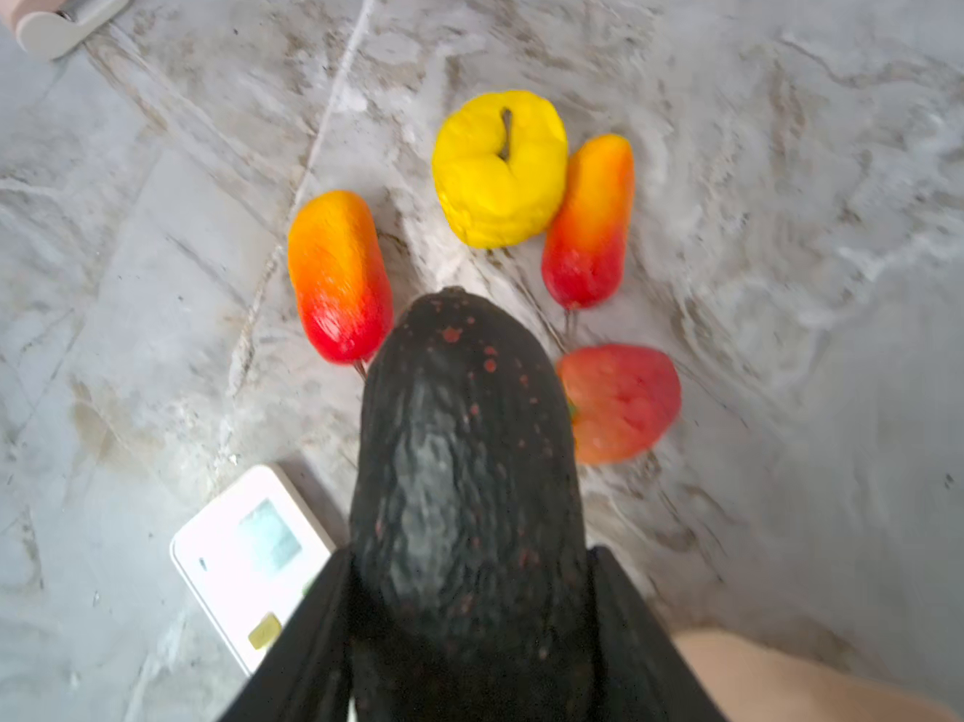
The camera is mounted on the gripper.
Would moving the gripper leftward in the image take it from the orange-yellow oblong fruit near x=339, y=278 toward the yellow fruit near x=499, y=145? Answer: No
Assuming the dark oval fruit near x=470, y=617 and the yellow fruit near x=499, y=145 were identical in real size, which would cover fewer pixels, the yellow fruit near x=499, y=145 or the dark oval fruit near x=470, y=617? Answer: The yellow fruit
Moving straight at a fixed speed, which of the orange-yellow oblong fruit near x=339, y=278 or the dark oval fruit near x=470, y=617 would take the camera fewer seconds to touch? Answer: The dark oval fruit
Asked to hand over the right-hand one of the two as seen in the picture, which would you give, the yellow fruit near x=499, y=145 or the orange-yellow oblong fruit near x=339, y=278? Answer: The yellow fruit
